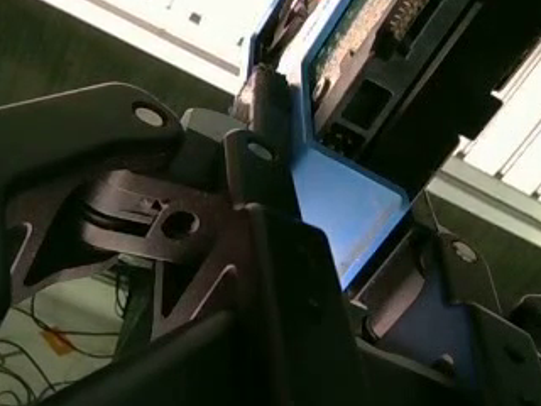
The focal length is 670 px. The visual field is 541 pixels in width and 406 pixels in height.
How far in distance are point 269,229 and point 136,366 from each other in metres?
0.029

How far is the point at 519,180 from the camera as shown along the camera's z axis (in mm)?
553

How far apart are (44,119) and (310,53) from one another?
0.078 meters

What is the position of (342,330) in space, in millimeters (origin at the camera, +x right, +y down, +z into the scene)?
(9, 16, 87)

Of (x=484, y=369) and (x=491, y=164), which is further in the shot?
(x=491, y=164)

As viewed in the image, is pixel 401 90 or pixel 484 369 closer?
pixel 484 369

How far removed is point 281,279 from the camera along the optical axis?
0.088 metres

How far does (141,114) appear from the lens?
11.2 centimetres

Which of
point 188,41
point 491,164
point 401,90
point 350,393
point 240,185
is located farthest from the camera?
point 491,164

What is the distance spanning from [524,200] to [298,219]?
0.502 metres

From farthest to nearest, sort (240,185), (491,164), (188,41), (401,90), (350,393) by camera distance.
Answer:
(491,164) > (188,41) > (401,90) > (240,185) > (350,393)

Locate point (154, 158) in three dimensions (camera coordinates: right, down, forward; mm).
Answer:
(-19, -7, 110)

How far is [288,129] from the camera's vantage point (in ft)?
0.466

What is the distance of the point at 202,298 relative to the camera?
0.105 m

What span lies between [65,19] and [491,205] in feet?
3.259

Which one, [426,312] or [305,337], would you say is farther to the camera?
[426,312]

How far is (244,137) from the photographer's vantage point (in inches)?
4.72

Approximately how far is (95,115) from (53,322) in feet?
5.018

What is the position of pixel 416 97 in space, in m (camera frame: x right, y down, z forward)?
(0.029, -0.021, 0.130)

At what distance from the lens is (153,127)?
0.110 meters

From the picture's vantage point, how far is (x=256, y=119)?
0.457 ft

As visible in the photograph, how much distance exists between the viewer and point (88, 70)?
1343mm
